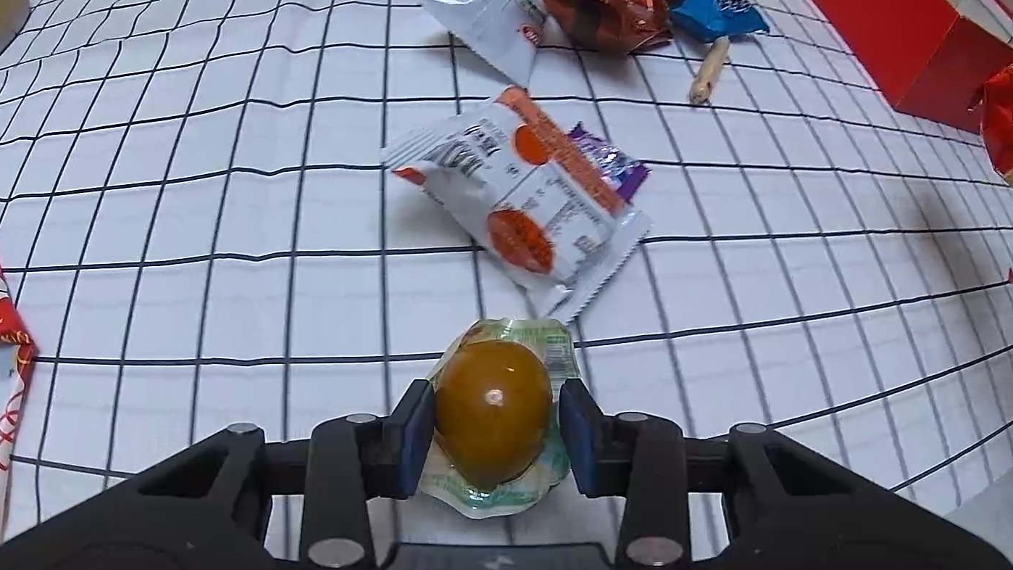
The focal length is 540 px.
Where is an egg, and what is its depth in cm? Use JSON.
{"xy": [492, 393], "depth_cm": 12.8}
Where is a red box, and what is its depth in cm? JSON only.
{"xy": [910, 13], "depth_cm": 30.0}
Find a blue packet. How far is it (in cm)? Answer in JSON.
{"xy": [709, 10], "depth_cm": 30.5}
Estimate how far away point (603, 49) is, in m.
0.297
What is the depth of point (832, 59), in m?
0.362
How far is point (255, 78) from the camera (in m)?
0.267
